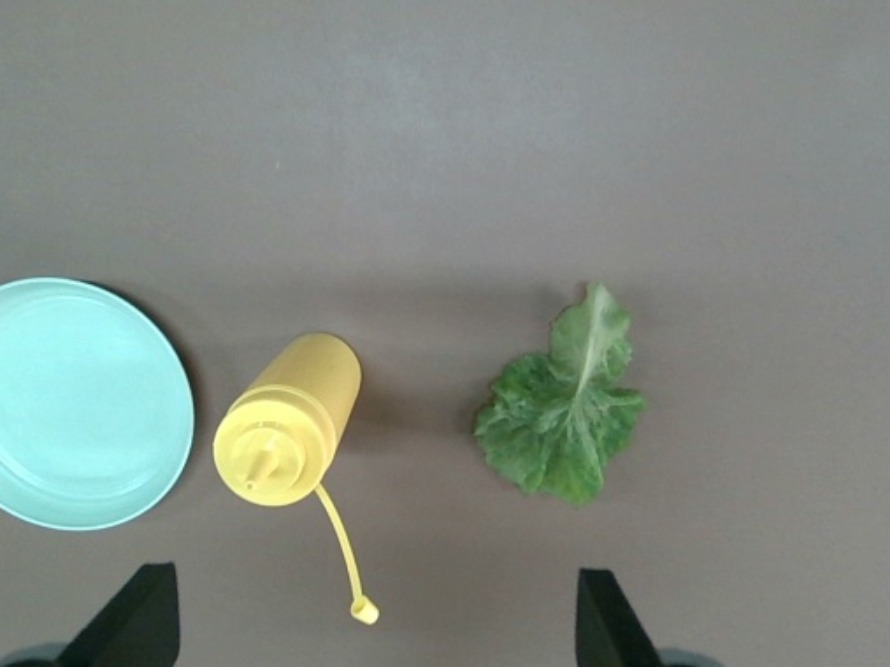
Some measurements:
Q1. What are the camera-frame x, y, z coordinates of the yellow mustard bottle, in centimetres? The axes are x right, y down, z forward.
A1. (-7.4, 4.5, 36.0)

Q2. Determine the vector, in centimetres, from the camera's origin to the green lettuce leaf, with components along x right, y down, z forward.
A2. (10.2, 5.5, 50.8)

